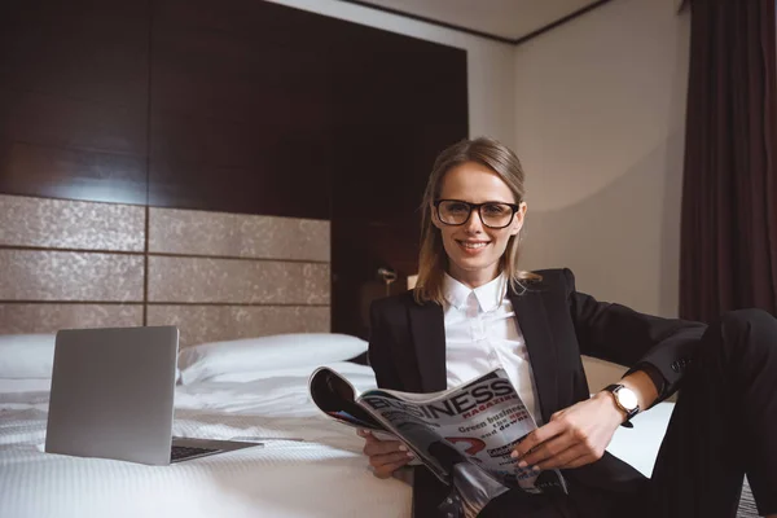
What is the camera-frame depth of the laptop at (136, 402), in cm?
126.0
